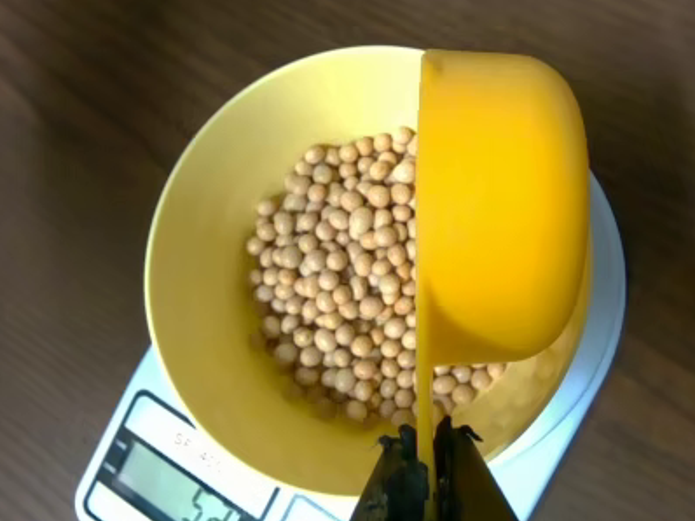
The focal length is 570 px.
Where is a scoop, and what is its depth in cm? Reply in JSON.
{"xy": [502, 191], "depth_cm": 9.2}
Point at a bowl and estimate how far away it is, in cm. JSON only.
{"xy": [339, 95], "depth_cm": 16.9}
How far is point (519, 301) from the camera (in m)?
0.096
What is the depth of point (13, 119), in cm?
27.3
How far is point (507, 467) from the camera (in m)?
0.190
